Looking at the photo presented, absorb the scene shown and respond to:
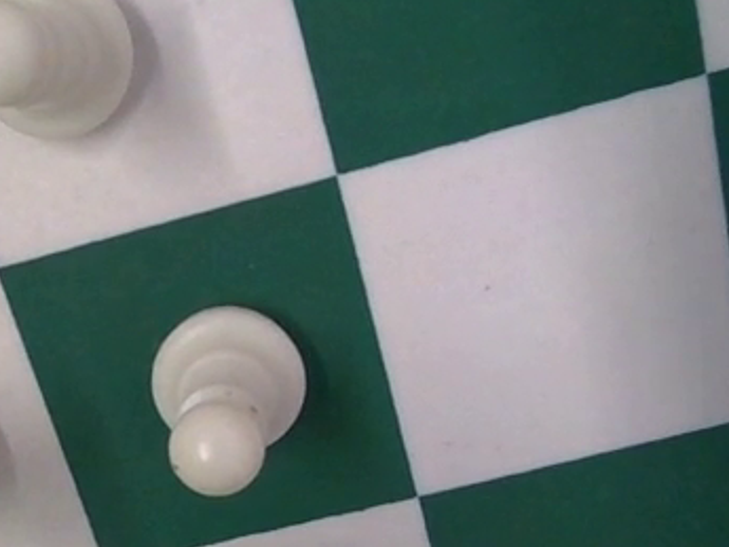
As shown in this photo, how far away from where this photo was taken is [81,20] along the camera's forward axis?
3.09 inches

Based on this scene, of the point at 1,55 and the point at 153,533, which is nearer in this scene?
the point at 1,55

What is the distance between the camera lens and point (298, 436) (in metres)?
0.099

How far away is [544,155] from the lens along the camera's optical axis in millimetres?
95

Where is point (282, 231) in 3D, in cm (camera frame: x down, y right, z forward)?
(-0.4, -0.9, 9.4)

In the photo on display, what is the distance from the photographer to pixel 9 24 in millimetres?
66

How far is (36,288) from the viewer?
9.2 centimetres

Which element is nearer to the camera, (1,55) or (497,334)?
(1,55)

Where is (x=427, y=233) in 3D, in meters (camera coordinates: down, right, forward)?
(-0.004, 0.006, 0.095)

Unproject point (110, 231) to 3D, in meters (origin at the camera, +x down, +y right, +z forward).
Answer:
(-0.004, -0.026, 0.092)

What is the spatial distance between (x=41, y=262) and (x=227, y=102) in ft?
0.084

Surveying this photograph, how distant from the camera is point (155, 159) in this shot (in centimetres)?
9.1

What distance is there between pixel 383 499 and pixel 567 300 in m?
0.029

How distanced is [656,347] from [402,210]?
3.1 centimetres

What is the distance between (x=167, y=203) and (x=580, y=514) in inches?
2.24

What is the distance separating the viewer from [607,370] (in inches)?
3.95

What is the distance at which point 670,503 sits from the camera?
0.104 metres

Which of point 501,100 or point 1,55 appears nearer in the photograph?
point 1,55

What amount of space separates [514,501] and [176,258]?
0.151ft

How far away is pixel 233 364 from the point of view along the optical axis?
0.087 meters

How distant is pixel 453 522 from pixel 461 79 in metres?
0.048
